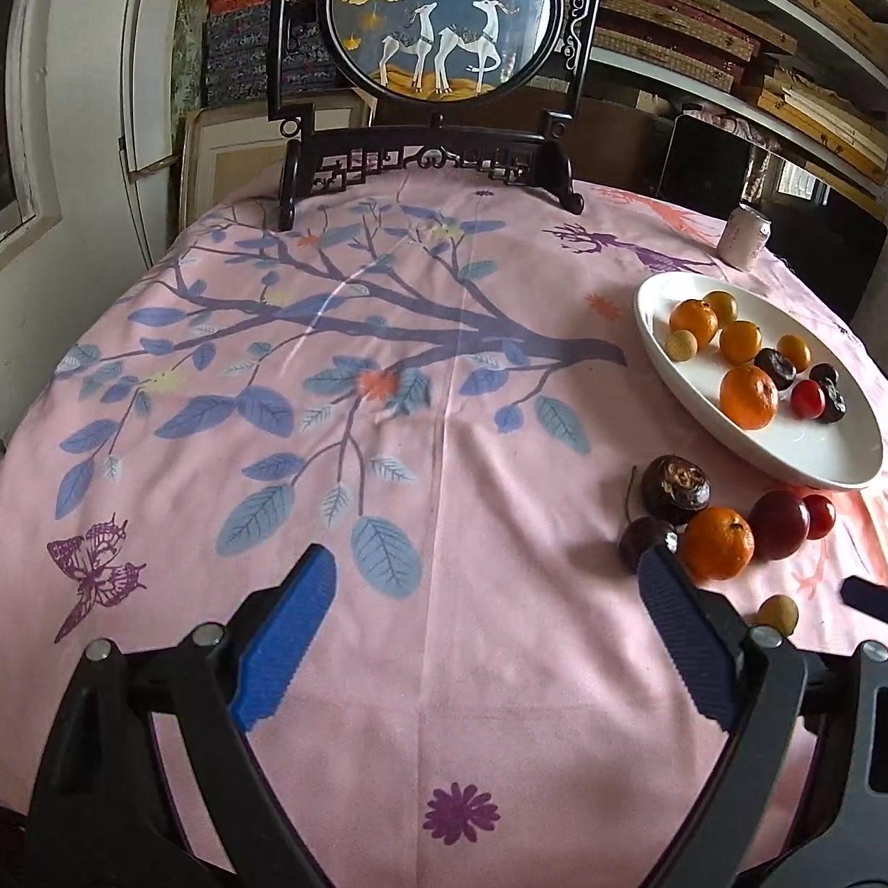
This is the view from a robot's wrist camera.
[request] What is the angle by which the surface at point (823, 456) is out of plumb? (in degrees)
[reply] approx. 88 deg
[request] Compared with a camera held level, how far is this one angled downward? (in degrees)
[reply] approx. 50 deg
